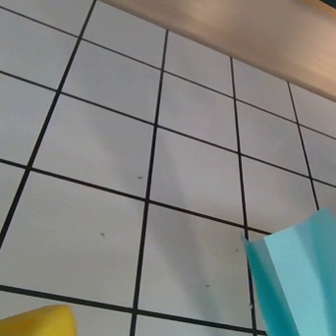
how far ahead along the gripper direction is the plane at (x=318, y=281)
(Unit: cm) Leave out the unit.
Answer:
13.9
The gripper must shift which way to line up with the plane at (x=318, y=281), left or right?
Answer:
right
